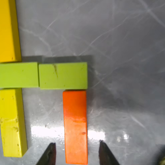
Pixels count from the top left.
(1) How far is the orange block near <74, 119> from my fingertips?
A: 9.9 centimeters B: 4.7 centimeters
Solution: B
